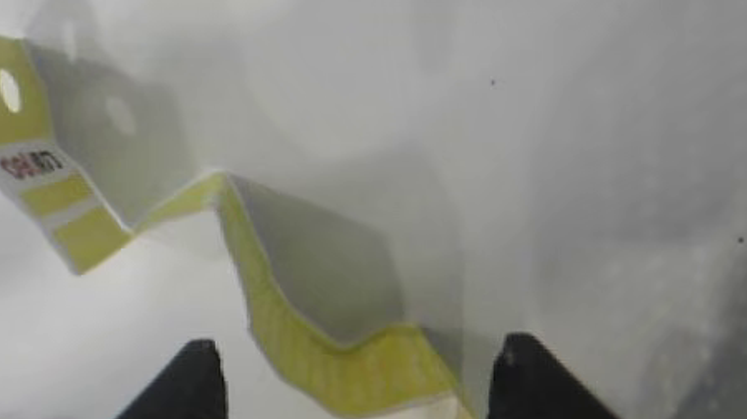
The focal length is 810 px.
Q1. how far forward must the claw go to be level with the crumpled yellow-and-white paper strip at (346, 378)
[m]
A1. 0.025 m

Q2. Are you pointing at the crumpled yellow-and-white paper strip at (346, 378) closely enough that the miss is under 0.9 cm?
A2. nope

